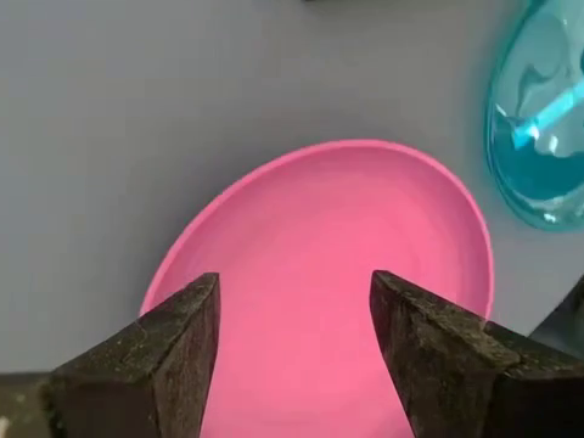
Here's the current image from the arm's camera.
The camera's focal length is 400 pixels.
Between the spot at pixel 394,310 and the purple plate seen at 335,280, the distance is 0.117 m.
Of the spot at pixel 394,310 and the purple plate seen at 335,280, the one farther from the camera is the purple plate seen at 335,280.
The range from the camera to the spot at pixel 458,374 is 0.069 m.
Weighing the spot at pixel 23,363 against the spot at pixel 481,138 for camera distance, the nearer is the spot at pixel 23,363.
From the lens, the spot at pixel 251,267 is about 0.184 m away.
Along the camera's viewing axis, the spot at pixel 292,406 is 0.218 m out.
Looking through the camera, the spot at pixel 226,76 is about 0.164 m away.
